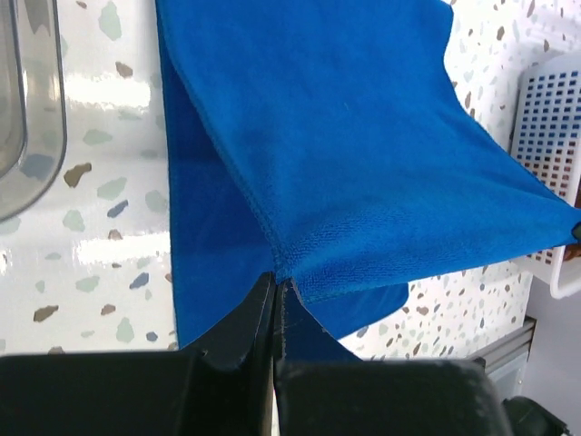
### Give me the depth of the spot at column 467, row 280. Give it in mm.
545 mm.

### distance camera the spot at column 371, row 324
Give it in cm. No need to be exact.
44 cm.

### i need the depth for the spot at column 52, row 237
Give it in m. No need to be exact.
0.23 m.

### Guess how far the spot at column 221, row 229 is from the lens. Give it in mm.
293 mm.

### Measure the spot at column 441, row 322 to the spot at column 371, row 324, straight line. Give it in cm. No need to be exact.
16 cm.

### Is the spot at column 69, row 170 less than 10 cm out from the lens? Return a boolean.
False

